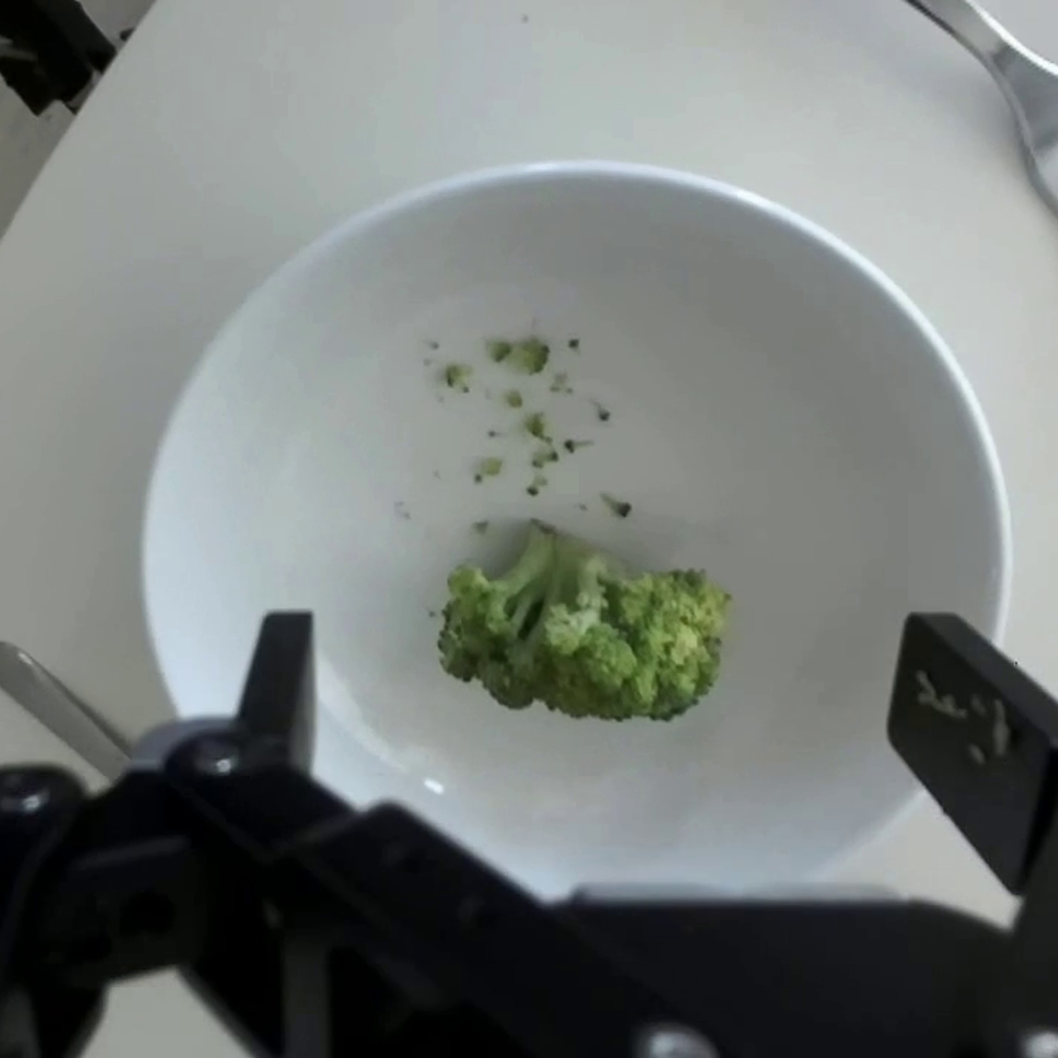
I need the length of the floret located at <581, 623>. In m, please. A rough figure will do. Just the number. 0.07
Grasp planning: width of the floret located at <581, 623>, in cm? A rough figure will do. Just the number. 4
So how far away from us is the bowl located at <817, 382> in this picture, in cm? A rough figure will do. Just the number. 24
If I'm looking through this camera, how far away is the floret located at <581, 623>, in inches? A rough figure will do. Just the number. 10
